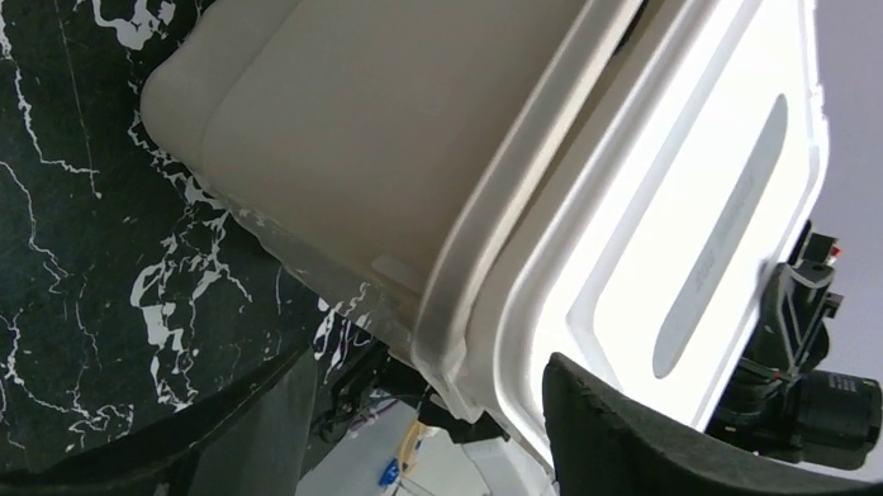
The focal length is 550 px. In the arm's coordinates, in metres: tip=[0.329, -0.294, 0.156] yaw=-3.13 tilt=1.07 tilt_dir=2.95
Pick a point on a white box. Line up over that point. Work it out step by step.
White box: at (323, 109)
Where the gripper would land: (71, 157)
Error right in the image ≈ 0.041 m
Error up in the image ≈ 0.024 m
Image right, in the arm's axes = (cos(yaw), sin(yaw)) = (cos(-3.13), sin(-3.13)) = (-1.000, -0.012)
Image up, in the arm's axes = (-sin(yaw), cos(yaw)) = (0.012, -1.000)
Move = error right × image right + error up × image up = 0.041 × (-1.000, -0.012) + 0.024 × (0.012, -1.000) = (-0.041, -0.024) m
Goal = tip + move = (0.329, -0.294) + (-0.041, -0.024) = (0.288, -0.318) m
Length of the move = √((-0.041)² + (-0.024)²) = 0.048 m
Lined up before moving (within 0.02 m)? 0.048 ≥ 0.02, so no
